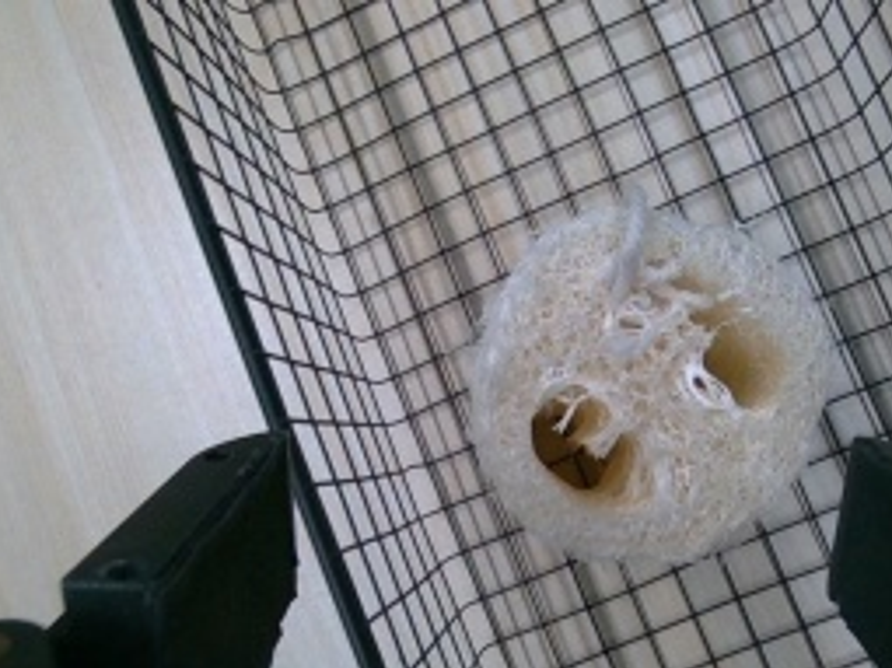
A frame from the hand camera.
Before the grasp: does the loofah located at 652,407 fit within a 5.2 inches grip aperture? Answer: yes
